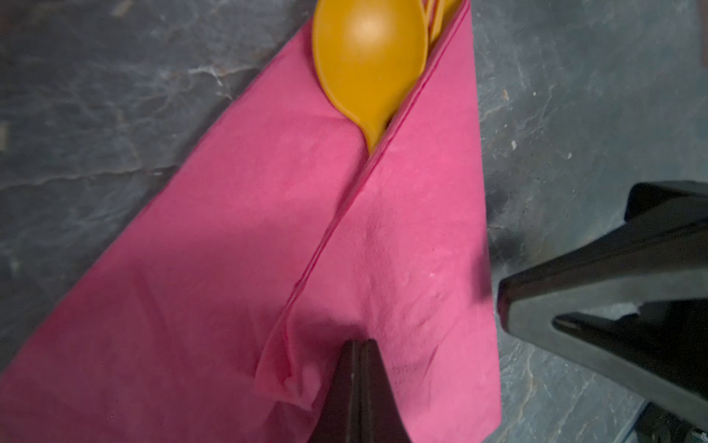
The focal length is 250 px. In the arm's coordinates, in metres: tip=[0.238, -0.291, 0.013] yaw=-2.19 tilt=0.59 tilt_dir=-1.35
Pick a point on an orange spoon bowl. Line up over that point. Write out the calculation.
Orange spoon bowl: pixel (370, 65)
Going straight down, the gripper lands at: (350, 349)
Error right in the image ≈ 0.002 m
Error up in the image ≈ 0.099 m
Image right, in the arm's axes = (cos(yaw), sin(yaw)) = (cos(-2.19), sin(-2.19)) = (-0.580, -0.814)
Image up, in the arm's axes = (-sin(yaw), cos(yaw)) = (0.814, -0.580)
Move = error right * image right + error up * image up = 0.002 * (-0.580, -0.814) + 0.099 * (0.814, -0.580) = (0.079, -0.059) m
Goal = tip + move = (0.238, -0.291) + (0.079, -0.059) = (0.317, -0.350) m
Length of the move = sqrt(0.079^2 + (-0.059)^2) = 0.099 m
Lined up before the move (within 0.02 m)? 0.099 >= 0.02, so no
